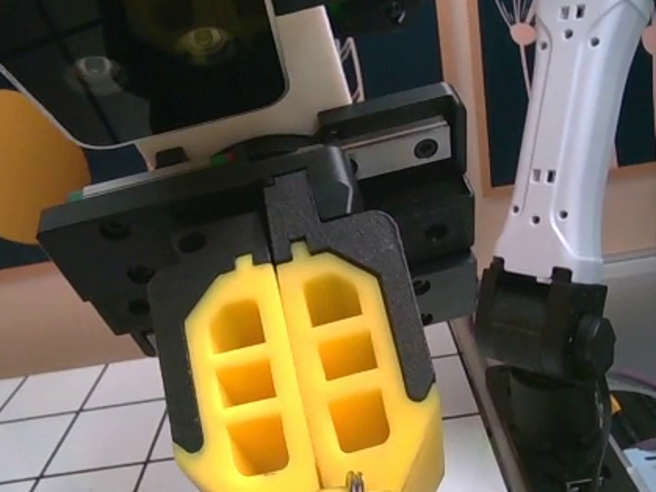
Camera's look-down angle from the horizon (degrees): 21
